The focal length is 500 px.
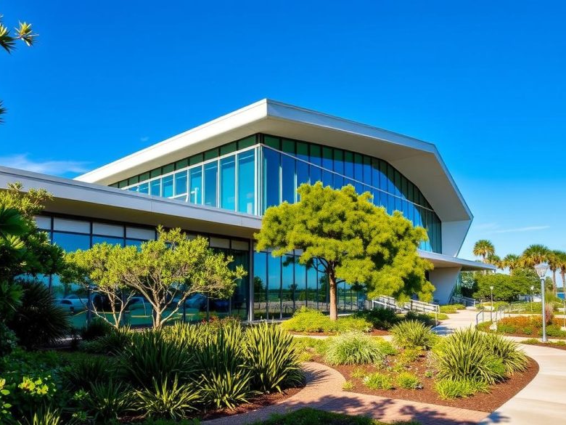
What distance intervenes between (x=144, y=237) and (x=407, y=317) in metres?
13.5

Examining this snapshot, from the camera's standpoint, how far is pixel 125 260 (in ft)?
47.9

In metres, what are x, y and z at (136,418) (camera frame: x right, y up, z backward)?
(-2.23, -3.12, -7.53)

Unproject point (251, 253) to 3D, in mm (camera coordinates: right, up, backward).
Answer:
(-1728, -2244, -27199)

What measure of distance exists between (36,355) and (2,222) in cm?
786

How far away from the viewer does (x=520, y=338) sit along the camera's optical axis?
21649mm

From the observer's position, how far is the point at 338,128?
2835 cm

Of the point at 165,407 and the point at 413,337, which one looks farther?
the point at 413,337

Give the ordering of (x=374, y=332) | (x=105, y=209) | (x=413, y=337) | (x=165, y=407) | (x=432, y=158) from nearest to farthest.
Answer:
(x=165, y=407)
(x=413, y=337)
(x=105, y=209)
(x=374, y=332)
(x=432, y=158)

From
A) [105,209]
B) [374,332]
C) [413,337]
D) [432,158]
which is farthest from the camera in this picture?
[432,158]

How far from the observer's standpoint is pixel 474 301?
211 ft

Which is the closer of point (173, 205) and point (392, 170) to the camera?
point (173, 205)

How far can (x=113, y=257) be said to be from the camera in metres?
14.8

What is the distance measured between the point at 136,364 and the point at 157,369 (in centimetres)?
45

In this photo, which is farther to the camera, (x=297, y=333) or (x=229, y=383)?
(x=297, y=333)

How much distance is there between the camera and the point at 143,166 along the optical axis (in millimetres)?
31462

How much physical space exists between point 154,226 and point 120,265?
7.71m

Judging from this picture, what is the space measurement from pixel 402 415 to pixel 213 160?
21.9 metres

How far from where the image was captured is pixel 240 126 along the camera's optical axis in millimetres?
25285

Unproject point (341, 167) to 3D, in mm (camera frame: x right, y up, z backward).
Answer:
(3831, 2973, -33246)

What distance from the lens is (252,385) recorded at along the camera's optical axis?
9476mm

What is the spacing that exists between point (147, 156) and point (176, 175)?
2055mm

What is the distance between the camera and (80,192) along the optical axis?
53.9 ft
